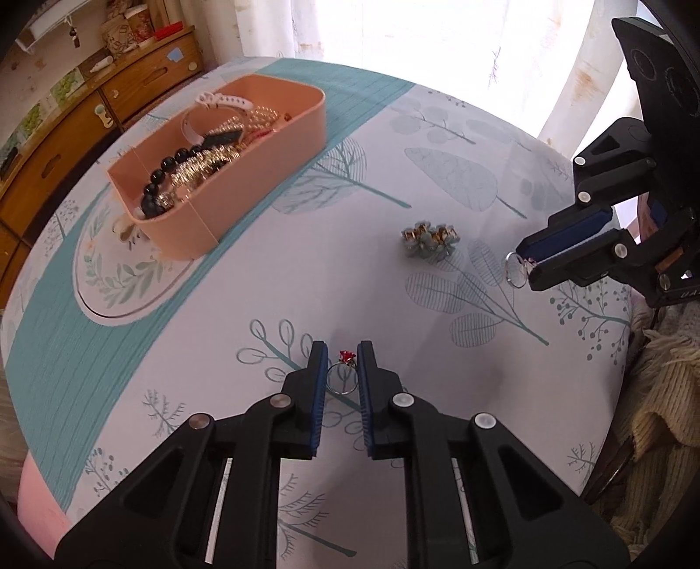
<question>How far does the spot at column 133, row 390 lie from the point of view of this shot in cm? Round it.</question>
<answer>13 centimetres</answer>
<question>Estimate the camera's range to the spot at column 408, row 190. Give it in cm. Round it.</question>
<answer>19 centimetres</answer>
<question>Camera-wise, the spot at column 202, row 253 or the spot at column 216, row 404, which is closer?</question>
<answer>The spot at column 216, row 404</answer>
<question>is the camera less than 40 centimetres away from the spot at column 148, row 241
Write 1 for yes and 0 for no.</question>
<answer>1</answer>
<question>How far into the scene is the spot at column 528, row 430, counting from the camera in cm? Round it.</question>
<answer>12 centimetres</answer>
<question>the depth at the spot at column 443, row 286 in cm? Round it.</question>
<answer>16 centimetres</answer>
